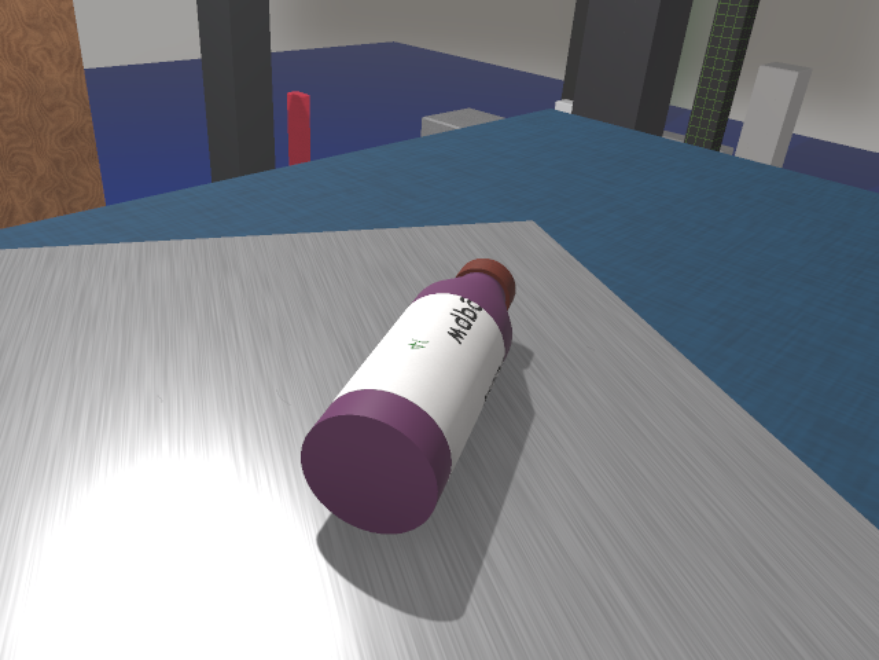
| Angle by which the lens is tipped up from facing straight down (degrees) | 60° |
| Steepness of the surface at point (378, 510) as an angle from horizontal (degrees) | 90° |
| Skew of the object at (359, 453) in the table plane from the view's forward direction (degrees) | 15° |
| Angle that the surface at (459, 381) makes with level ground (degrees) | 47° |
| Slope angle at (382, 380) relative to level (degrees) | 10° |
